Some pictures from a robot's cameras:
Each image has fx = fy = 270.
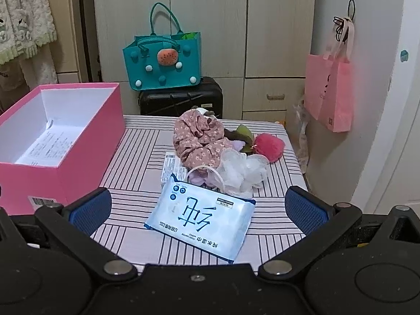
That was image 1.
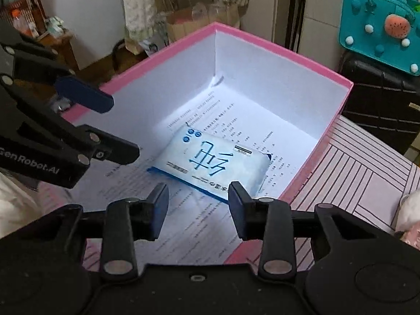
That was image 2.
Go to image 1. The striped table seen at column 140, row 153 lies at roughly 49.6 cm from the camera.
